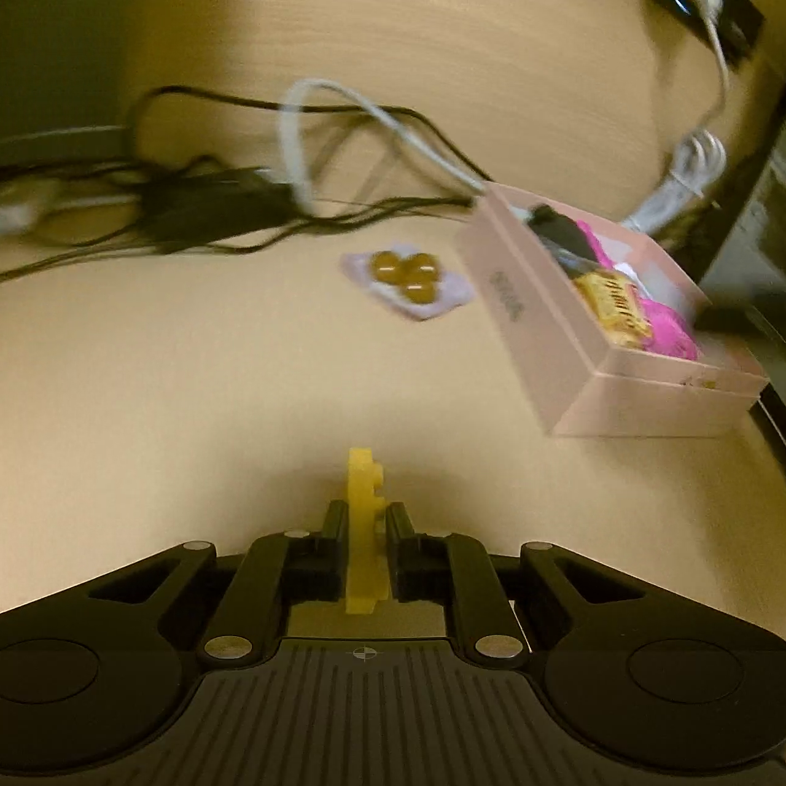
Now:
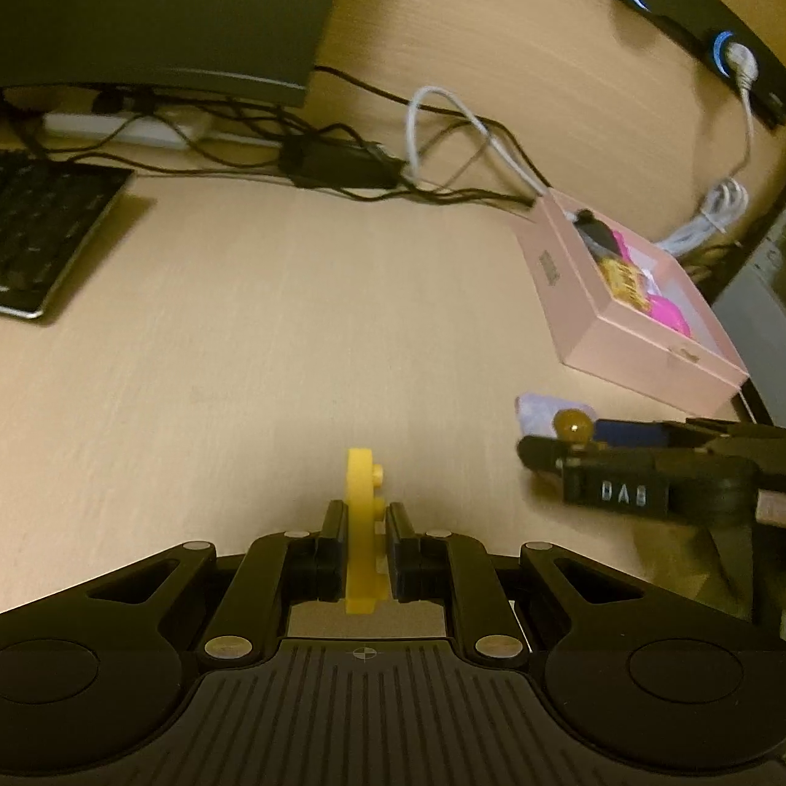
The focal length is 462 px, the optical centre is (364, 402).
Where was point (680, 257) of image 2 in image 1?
[654, 233]
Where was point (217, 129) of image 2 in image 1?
[64, 195]
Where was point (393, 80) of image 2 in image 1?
[265, 81]
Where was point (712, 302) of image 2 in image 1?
[701, 281]
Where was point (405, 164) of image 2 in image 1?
[293, 188]
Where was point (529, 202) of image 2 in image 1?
[466, 202]
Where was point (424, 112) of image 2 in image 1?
[311, 114]
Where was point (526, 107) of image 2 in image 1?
[441, 83]
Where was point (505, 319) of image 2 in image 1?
[462, 388]
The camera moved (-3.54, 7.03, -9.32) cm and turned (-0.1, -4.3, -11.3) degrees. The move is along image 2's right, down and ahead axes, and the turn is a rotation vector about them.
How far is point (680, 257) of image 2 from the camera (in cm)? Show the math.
In image 1: (654, 233)
Lens distortion: too large to triangulate
Depth ≈ 48.3 cm
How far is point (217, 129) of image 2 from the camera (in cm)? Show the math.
In image 1: (64, 195)
Lens distortion: too large to triangulate
Depth ≈ 40.7 cm
